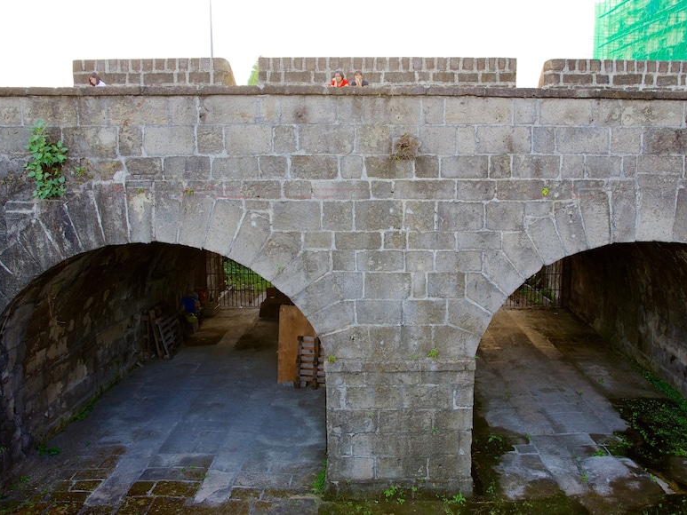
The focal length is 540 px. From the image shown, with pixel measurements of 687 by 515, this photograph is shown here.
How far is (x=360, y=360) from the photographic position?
5470mm

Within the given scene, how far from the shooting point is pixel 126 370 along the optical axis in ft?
30.5

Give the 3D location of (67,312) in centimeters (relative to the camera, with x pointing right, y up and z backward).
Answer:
(-351, -71, -724)

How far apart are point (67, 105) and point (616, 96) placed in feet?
17.1

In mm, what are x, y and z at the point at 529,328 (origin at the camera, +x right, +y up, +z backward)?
(4161, -1579, -11878)

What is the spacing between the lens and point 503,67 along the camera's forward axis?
7.26 metres

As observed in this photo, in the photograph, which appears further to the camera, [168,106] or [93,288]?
[93,288]

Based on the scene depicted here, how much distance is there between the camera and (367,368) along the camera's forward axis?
5.46 m

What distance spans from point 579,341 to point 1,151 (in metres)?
10.1

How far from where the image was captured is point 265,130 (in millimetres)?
5243

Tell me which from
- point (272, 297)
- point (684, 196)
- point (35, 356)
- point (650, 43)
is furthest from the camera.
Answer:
point (650, 43)

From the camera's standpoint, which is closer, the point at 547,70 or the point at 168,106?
the point at 168,106

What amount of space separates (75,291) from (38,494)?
238 cm

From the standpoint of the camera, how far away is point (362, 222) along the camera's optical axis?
5.28 m

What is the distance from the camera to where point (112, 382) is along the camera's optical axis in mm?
8832

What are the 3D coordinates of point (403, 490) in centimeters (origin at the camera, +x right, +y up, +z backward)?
(62, -241, -558)

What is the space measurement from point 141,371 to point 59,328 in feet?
8.39

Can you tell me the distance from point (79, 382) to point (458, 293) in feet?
18.2

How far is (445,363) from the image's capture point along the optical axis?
5412mm

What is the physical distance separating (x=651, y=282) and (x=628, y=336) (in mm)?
1716

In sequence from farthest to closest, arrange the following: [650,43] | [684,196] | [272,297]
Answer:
[650,43]
[272,297]
[684,196]

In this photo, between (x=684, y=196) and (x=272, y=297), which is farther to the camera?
(x=272, y=297)

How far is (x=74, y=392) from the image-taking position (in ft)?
25.1
